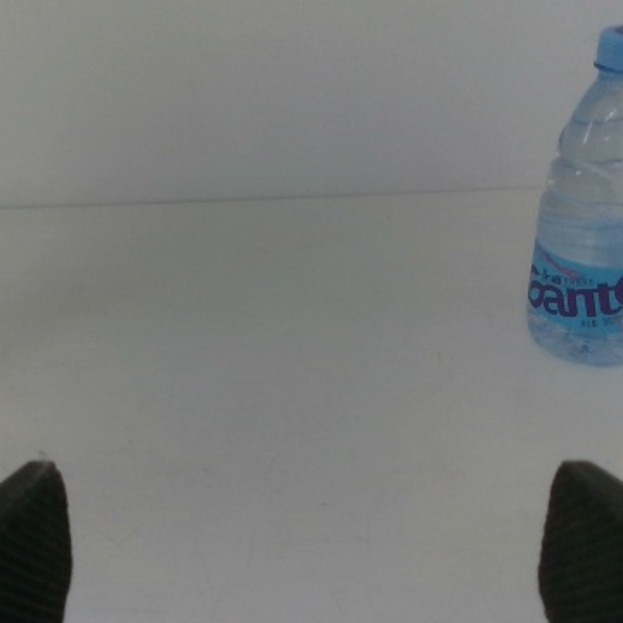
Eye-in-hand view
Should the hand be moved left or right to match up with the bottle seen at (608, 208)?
Right.
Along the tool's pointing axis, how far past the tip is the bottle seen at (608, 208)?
26.0 centimeters.
